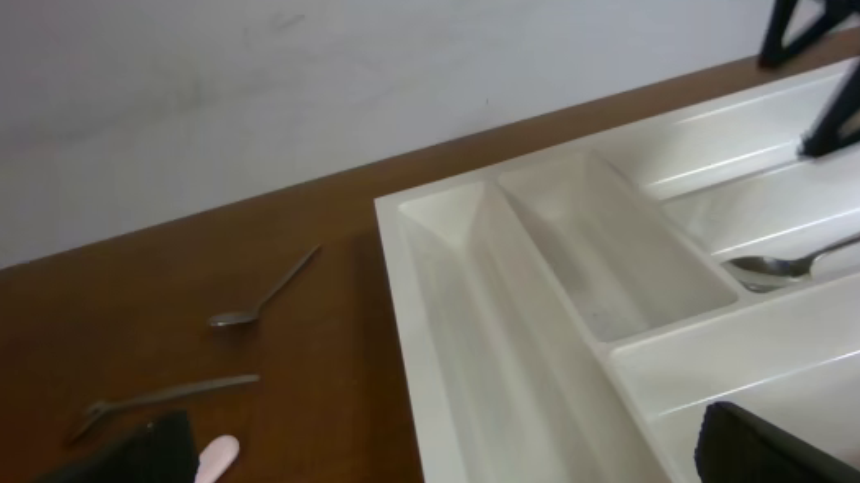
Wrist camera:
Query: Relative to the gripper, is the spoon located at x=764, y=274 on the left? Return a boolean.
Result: false
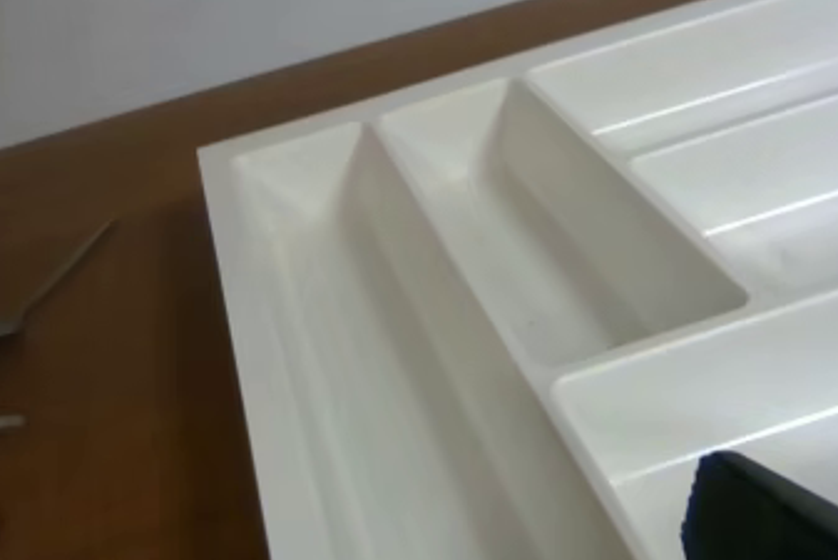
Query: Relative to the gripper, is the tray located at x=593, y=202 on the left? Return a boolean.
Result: false
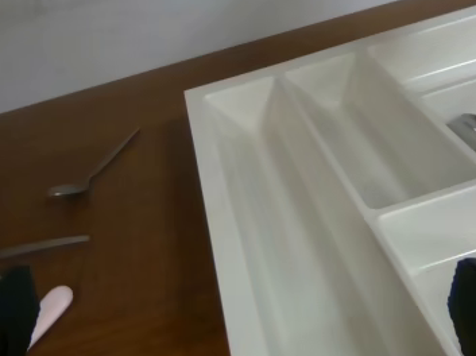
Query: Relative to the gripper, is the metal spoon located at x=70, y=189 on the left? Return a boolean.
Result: true
